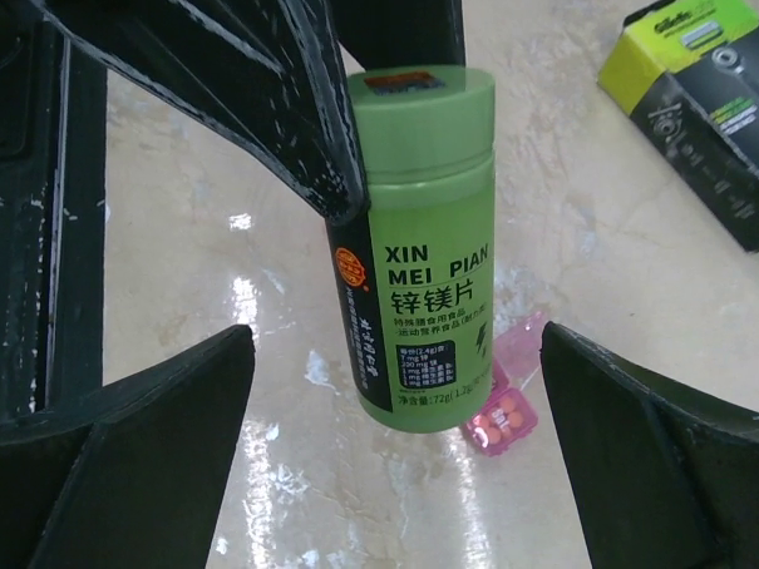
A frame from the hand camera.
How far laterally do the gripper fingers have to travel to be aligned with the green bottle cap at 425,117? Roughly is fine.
Right 7 mm
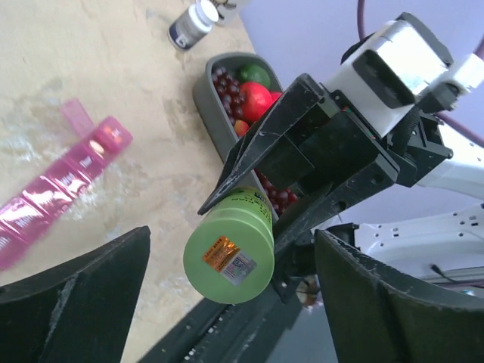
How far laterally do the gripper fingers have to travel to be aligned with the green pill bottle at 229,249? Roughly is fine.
Left 1 mm
